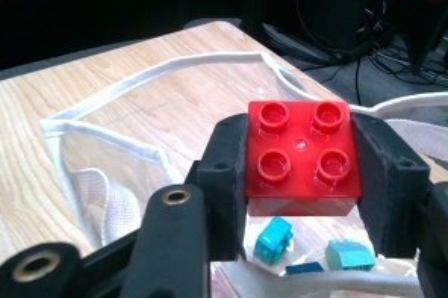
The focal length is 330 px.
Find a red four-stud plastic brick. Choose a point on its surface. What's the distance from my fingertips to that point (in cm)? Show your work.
Where the fingertips would meet: pixel (298, 141), depth ≈ 11.2 cm
Red four-stud plastic brick: pixel (300, 152), depth ≈ 9.8 cm
Forward = object depth - fingertip depth = 9.8 - 11.2 = -1.4 cm
Right of the fingertips ≈ 0.0 cm
Down from the fingertips ≈ 0.2 cm
Total distance = √(forward² + right² + down²) = √((-1.4)² + 0.0² + 0.2²) = 1.4 cm
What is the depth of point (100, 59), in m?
0.498
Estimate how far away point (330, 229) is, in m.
0.340
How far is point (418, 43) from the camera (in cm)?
176.3
